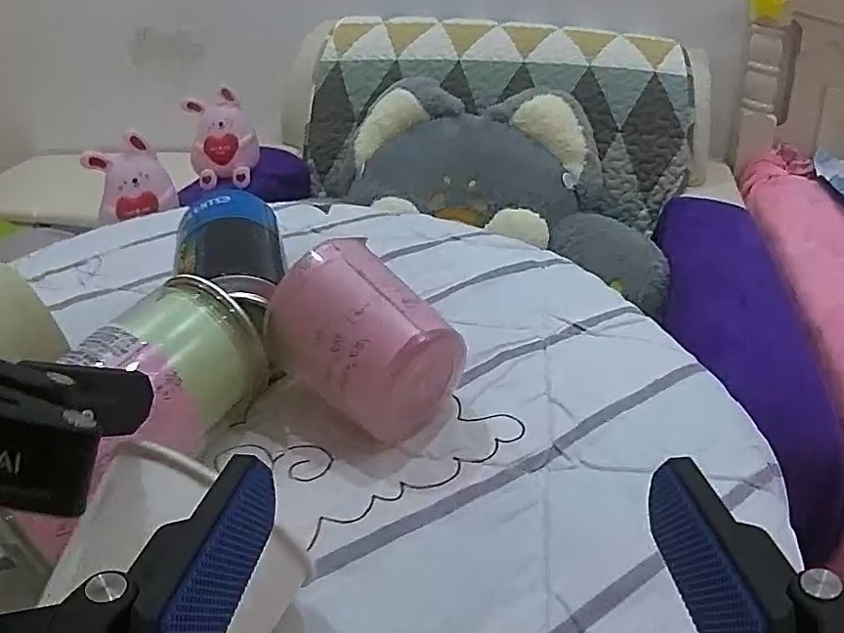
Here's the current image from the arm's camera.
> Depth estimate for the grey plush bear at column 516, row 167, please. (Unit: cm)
84.0 cm.
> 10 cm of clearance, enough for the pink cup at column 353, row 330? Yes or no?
Yes.
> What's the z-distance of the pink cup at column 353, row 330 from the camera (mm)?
227 mm.
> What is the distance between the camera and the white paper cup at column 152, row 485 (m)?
0.138 m.
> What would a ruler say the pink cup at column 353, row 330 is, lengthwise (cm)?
8.5 cm.
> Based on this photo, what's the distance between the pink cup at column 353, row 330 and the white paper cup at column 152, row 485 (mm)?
104 mm.
